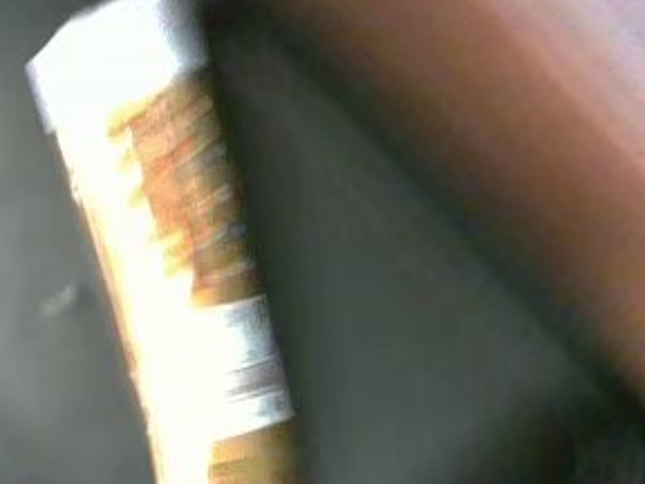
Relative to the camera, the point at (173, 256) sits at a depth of 18.7 cm.
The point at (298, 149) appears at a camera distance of 18.9 cm.
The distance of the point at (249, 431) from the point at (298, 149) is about 7.4 cm.
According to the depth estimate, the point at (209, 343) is 18.8 cm from the camera.
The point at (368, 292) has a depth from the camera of 18.7 cm.
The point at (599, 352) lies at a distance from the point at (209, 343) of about 9.4 cm.
